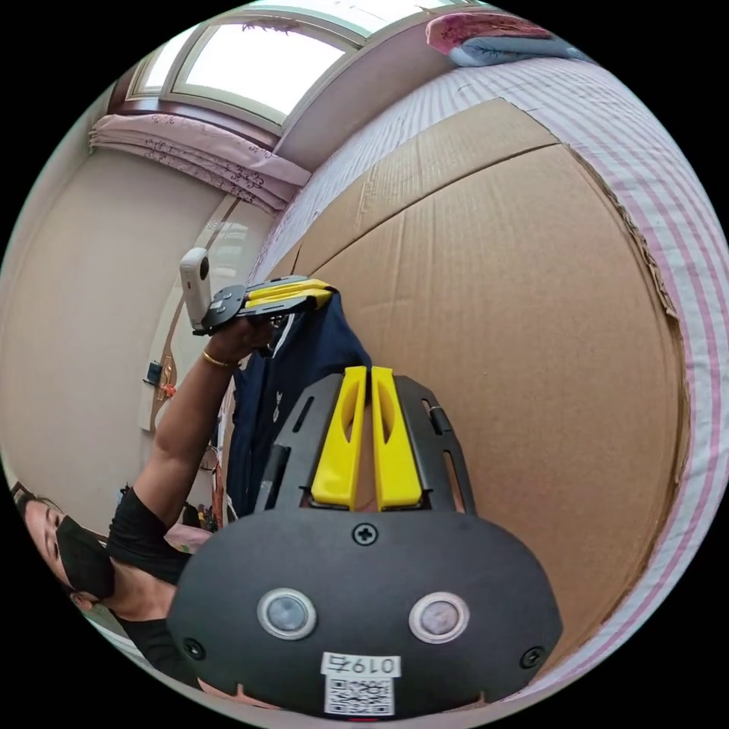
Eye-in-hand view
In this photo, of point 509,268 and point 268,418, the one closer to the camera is point 509,268.
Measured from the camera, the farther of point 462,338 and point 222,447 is point 222,447.
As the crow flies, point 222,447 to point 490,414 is 126 centimeters.
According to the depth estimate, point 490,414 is 15 centimeters from the camera.
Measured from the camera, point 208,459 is 154 centimeters away.
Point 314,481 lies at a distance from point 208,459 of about 217 centimeters.
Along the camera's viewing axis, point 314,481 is 6 centimeters out.
